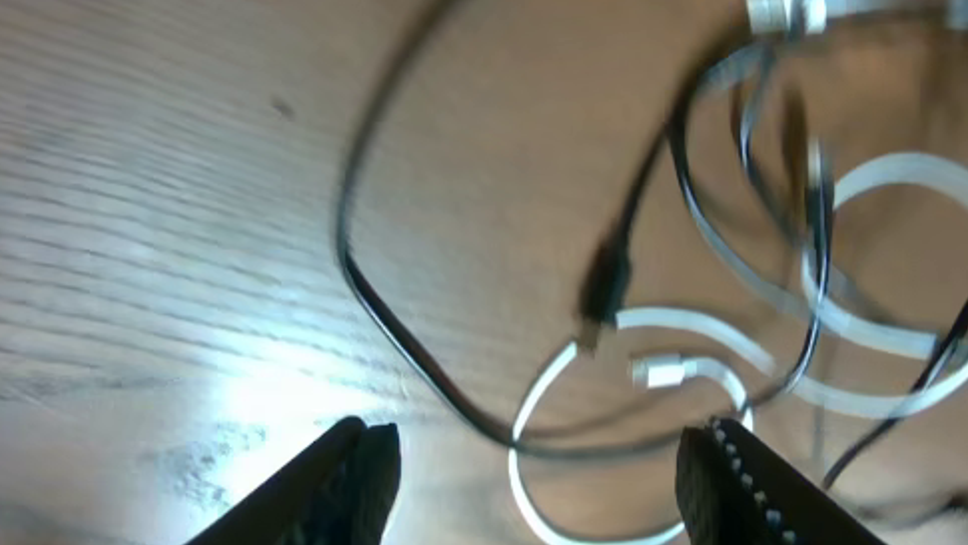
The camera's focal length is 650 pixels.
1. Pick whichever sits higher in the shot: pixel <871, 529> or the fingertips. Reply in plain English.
The fingertips are higher in the shot.
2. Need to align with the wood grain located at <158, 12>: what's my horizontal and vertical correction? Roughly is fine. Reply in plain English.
Slide 0.11 meters left and 0.05 meters up.
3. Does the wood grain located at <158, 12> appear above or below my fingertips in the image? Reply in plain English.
The wood grain located at <158, 12> appears above the fingertips in the image.
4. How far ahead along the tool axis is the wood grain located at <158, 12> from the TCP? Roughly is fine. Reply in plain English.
Something like 0.13 meters.
